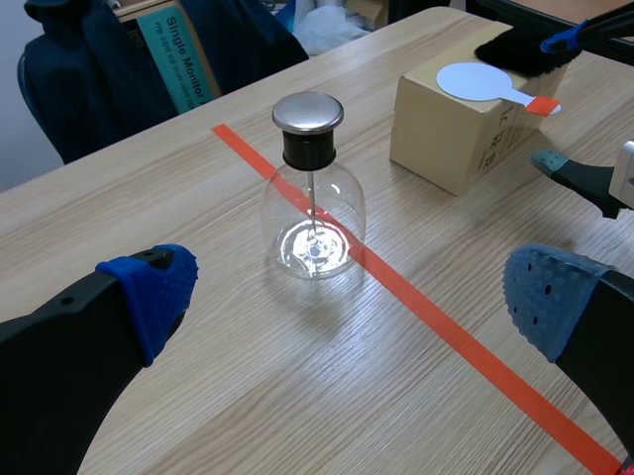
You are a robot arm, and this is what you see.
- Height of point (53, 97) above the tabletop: 3.4 cm.
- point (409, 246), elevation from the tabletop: 0.0 cm.
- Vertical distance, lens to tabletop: 30.2 cm.
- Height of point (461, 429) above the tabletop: 0.0 cm.
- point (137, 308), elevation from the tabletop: 22.7 cm.
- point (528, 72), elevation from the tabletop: 10.3 cm.
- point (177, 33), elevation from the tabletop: 6.6 cm.
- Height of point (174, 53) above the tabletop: 4.5 cm.
